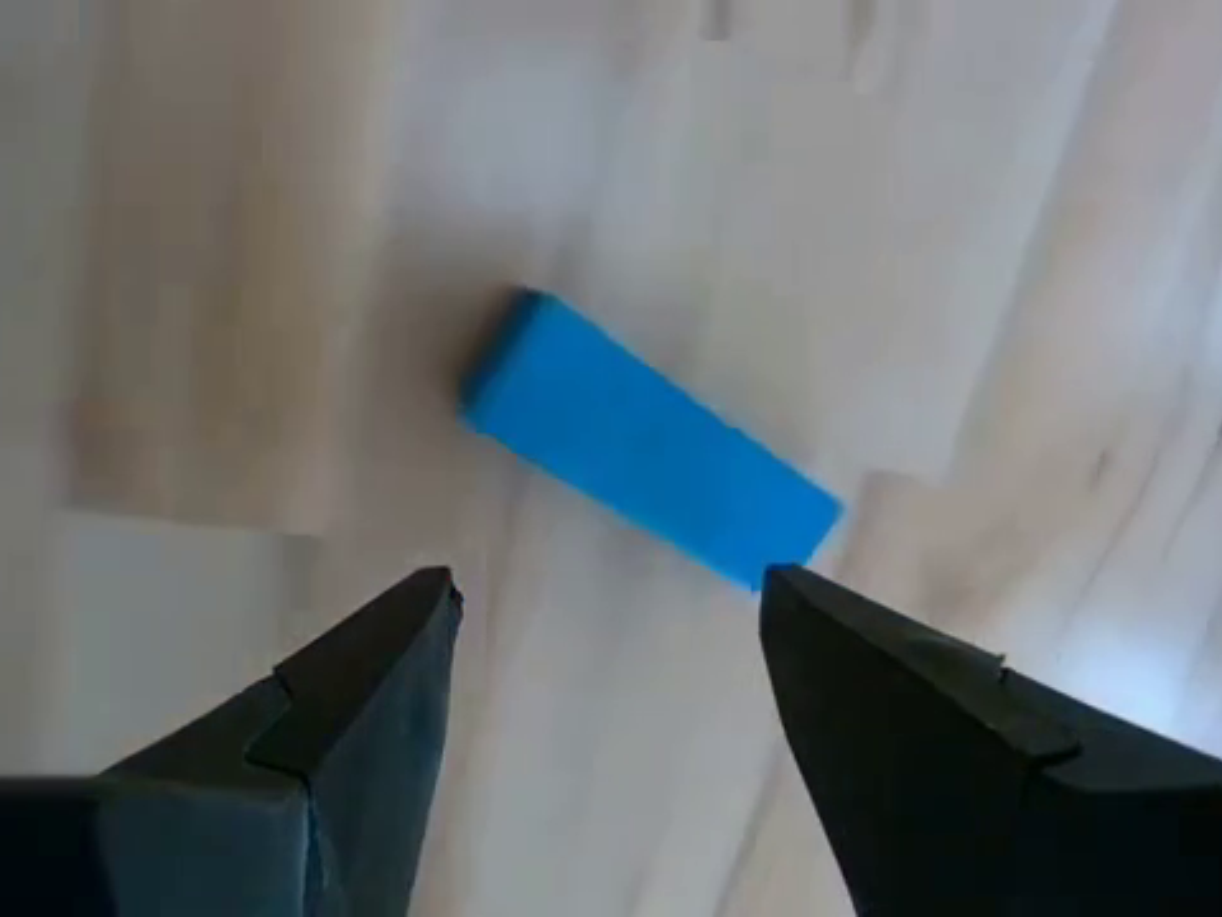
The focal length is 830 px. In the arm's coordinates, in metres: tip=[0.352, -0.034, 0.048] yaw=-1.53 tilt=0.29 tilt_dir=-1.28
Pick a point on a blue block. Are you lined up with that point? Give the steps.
Blue block: at (586, 411)
Spot straight below the gripper: (513, 480)
Offset right in the image ≈ 0.011 m
Offset up in the image ≈ 0.016 m
Image right, in the arm's axes = (cos(yaw), sin(yaw)) = (cos(-1.53), sin(-1.53)) = (0.041, -0.999)
Image up, in the arm's axes = (-sin(yaw), cos(yaw)) = (0.999, 0.041)
Move = offset right × image right + offset up × image up = 0.011 × (0.041, -0.999) + 0.016 × (0.999, 0.041) = (0.016, -0.010) m
New position = tip + move = (0.352, -0.034) + (0.016, -0.010) = (0.368, -0.044) m
Distance to move = √(0.016² + (-0.010)²) = 0.019 m
Lined up (within 0.02 m)? 0.019 < 0.02, so yes
